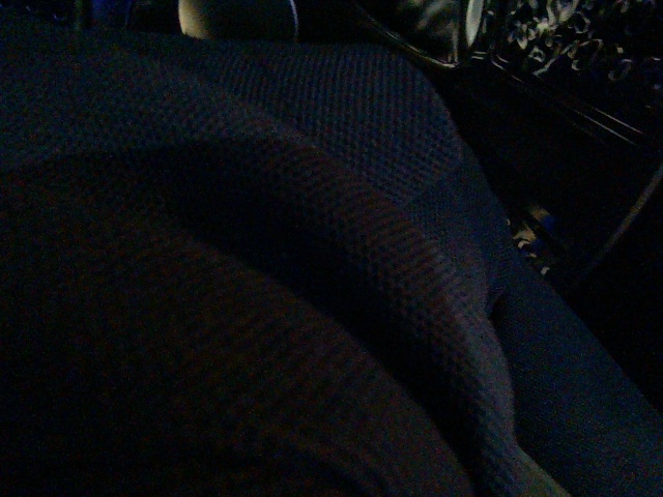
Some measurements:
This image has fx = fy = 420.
pixel 338,126 depth from viewpoint (inches):
2.5
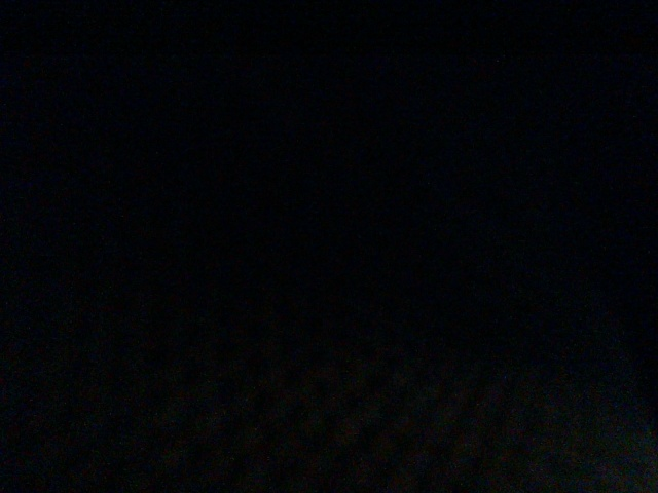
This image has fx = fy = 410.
pixel 100,319 depth from viewpoint (inches):
1.8
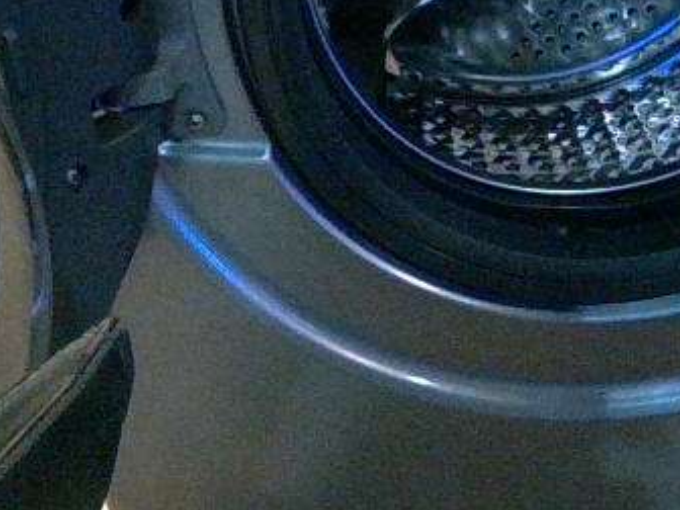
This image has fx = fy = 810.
pixel 636,215 depth from viewpoint (inches):
18.8
